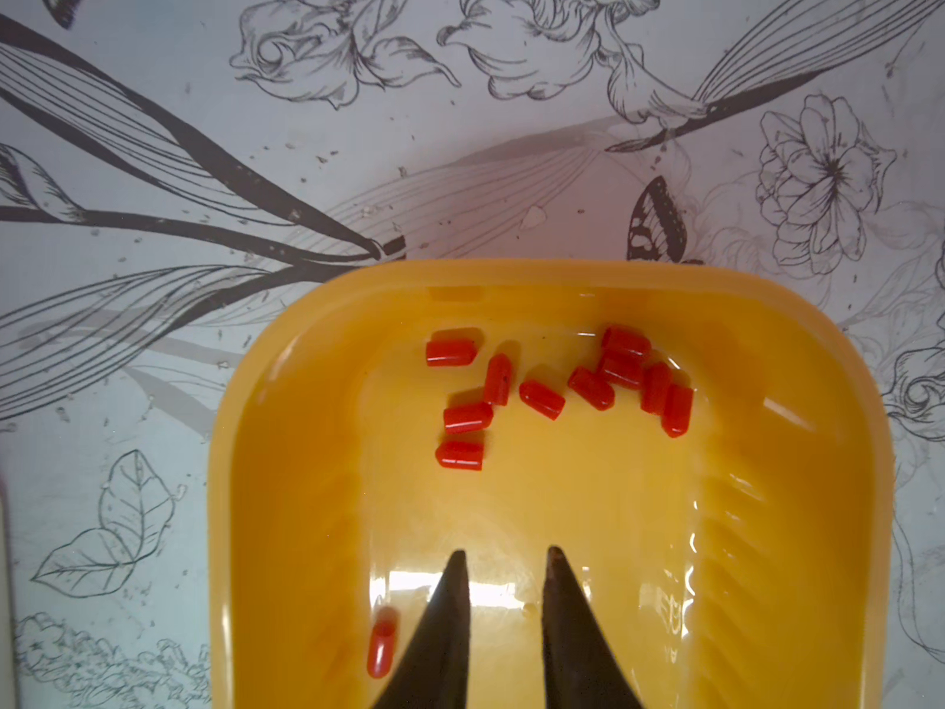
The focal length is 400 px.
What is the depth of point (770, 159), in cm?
15.8
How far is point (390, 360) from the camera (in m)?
0.153
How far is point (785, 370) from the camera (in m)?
0.111
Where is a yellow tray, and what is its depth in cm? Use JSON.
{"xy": [721, 533], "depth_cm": 15.4}
